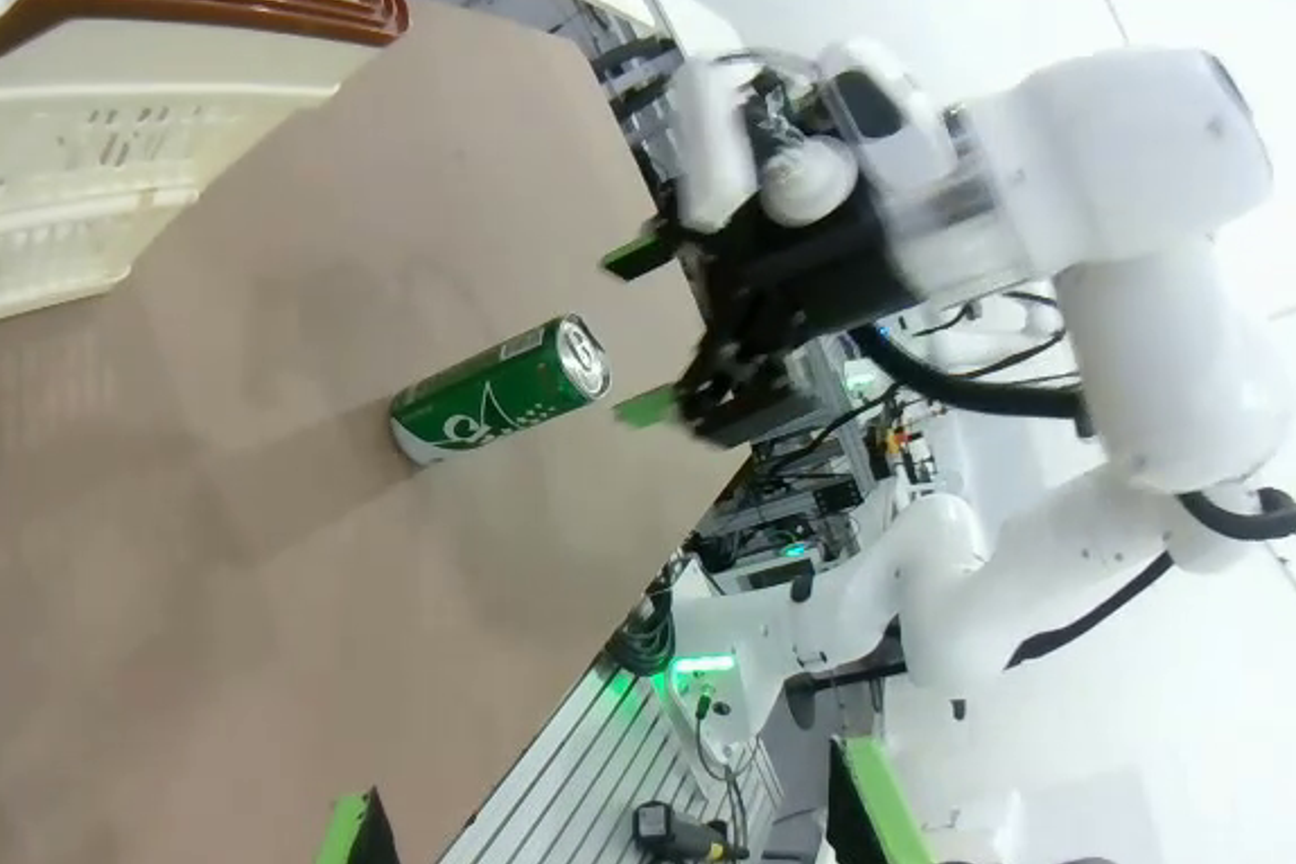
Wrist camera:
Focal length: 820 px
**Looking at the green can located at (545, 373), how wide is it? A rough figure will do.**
Around 0.05 m across.

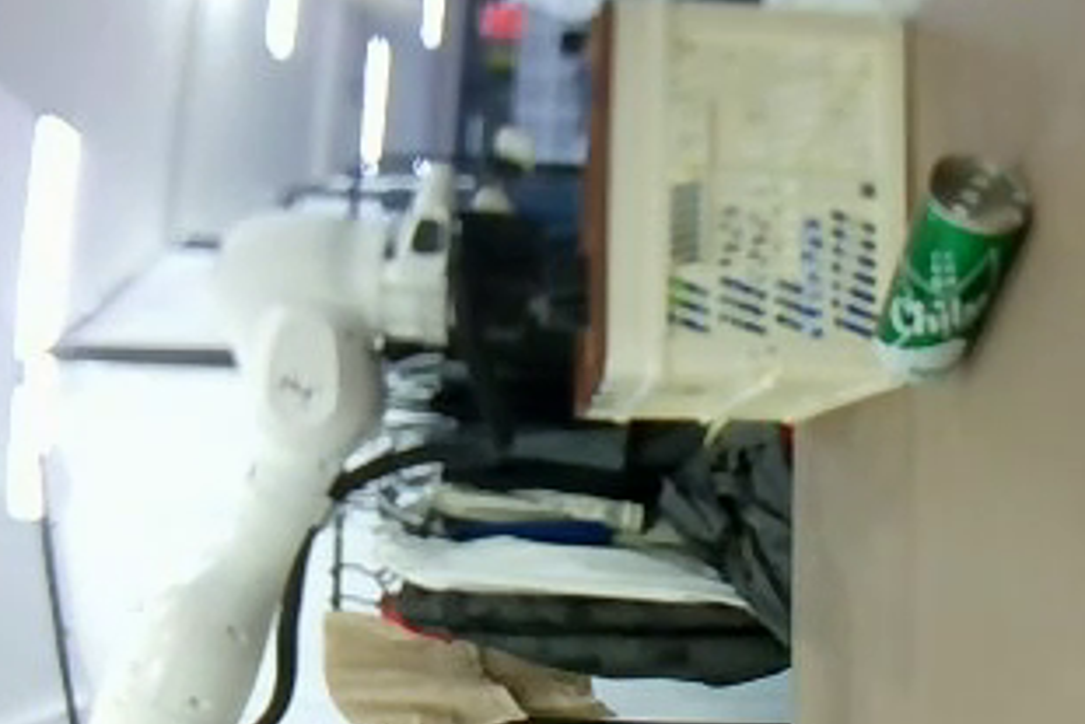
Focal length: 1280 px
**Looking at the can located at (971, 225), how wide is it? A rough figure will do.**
Around 0.05 m across.

